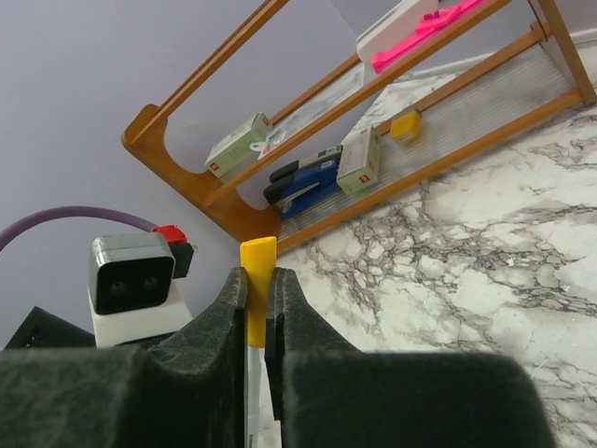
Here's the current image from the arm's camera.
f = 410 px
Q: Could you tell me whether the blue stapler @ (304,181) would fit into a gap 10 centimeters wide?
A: Yes
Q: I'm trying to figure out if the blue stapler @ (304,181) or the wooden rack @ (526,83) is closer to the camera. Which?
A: That would be the wooden rack.
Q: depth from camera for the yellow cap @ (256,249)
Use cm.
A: It's 13.6 centimeters away.
